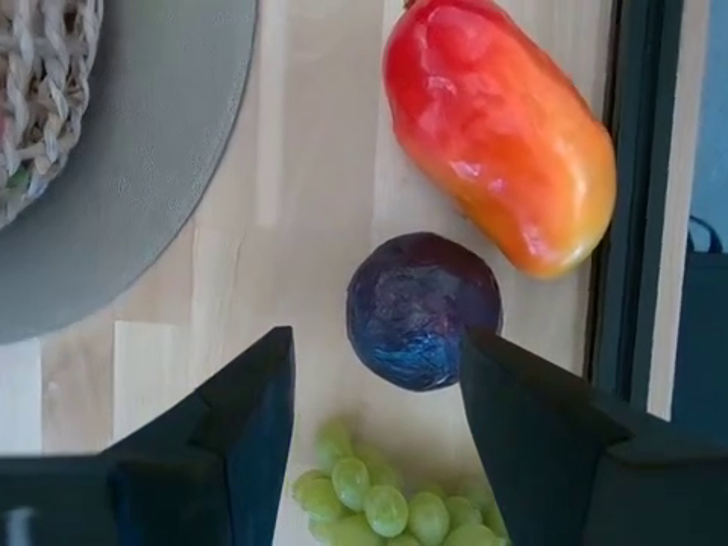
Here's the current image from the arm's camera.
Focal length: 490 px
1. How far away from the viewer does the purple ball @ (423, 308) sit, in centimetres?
18.8cm.
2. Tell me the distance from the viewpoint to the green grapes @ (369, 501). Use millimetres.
206mm.
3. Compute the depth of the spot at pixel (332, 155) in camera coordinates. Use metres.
0.238m.
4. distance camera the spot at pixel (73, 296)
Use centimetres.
25.9cm.
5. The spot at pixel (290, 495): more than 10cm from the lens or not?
Yes.
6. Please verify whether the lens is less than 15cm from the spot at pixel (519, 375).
Yes.
